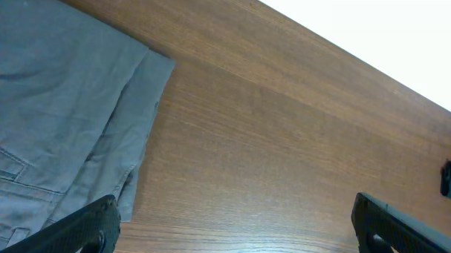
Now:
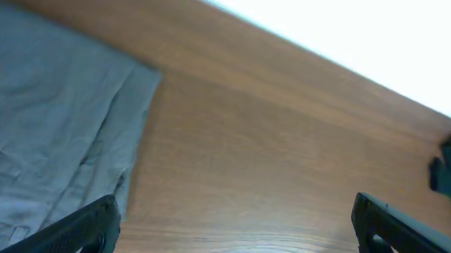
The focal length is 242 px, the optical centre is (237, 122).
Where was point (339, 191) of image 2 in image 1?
[351, 193]
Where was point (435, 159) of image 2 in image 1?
[449, 163]
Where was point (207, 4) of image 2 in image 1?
out of view
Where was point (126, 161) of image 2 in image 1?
[135, 158]
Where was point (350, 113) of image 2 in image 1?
[367, 113]
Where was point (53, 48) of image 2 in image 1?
[57, 29]
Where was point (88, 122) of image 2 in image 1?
[95, 115]
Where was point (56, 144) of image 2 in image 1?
[59, 138]
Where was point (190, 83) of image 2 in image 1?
[205, 74]
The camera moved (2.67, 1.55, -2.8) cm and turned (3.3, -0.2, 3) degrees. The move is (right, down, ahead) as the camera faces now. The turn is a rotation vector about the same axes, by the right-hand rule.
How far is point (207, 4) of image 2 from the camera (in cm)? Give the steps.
Same point in image 1: out of view, so can't triangulate
Depth ≈ 44.5 cm
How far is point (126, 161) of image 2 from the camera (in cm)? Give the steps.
Same point in image 1: (135, 158)
Lens distortion: small
With the camera's turn undone = (135, 158) rotated by (-3.3, 0.2, -3) degrees = (137, 178)
Disparity in y = 178 − 161 = 17 px
Pixels from centre = 178 − 122 = 56 px
Depth = (focal length × move down − pixels from centre × move ahead) / disparity = (242 × 1.55 − 56 × (-2.8)) / 17 = (375.1 − (-156.8)) / 17 = 531.9 / 17 = 31.3 cm
